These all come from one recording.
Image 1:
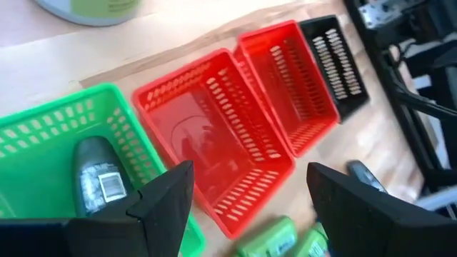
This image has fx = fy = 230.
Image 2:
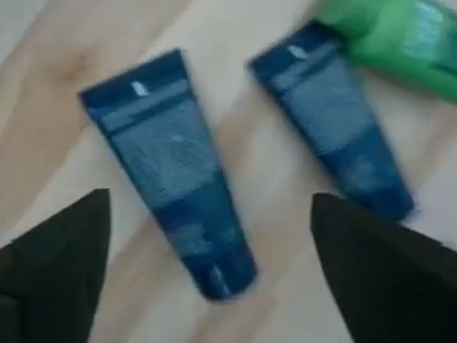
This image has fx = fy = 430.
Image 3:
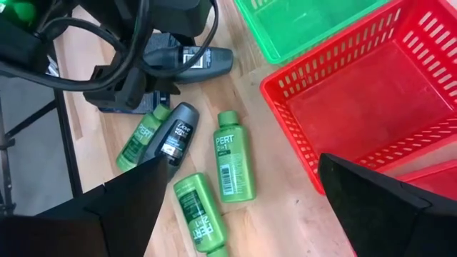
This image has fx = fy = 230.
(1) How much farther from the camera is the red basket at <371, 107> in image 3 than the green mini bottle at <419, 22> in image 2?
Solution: 1.8 in
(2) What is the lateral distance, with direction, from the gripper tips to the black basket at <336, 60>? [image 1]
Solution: Right 6.7 in
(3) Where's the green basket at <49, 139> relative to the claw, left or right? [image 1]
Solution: Left
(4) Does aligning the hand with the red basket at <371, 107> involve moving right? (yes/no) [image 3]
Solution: Yes
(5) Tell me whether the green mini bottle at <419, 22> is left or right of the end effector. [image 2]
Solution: Right
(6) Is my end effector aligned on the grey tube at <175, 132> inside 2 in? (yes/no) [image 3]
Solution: No
